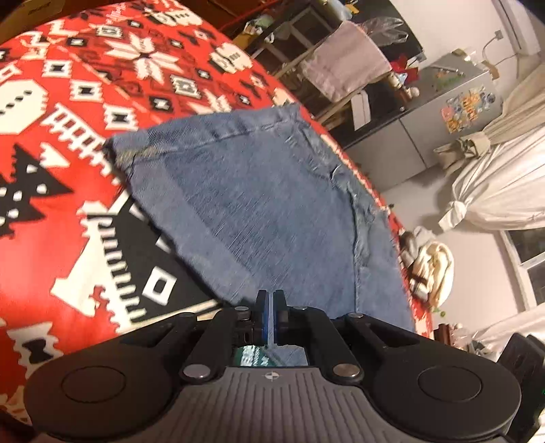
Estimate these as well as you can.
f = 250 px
The estimated depth of pixel (x=389, y=115) from the camera is 146 cm.
Of the pair pixel (x=98, y=277) and pixel (x=469, y=177), the one farther out is pixel (x=469, y=177).
Relative to the camera, pixel (x=140, y=101) sits at a depth of 18 cm.
Pixel (x=144, y=206) appears at a camera distance of 15 cm.
Comparing how far pixel (x=174, y=430) and pixel (x=274, y=182) are from the camera, the farther is pixel (x=274, y=182).
The straight-line distance between pixel (x=469, y=177) and pixel (x=144, y=206) is 186 cm.
The estimated distance from pixel (x=140, y=101) to pixel (x=274, y=182) is 16 cm.
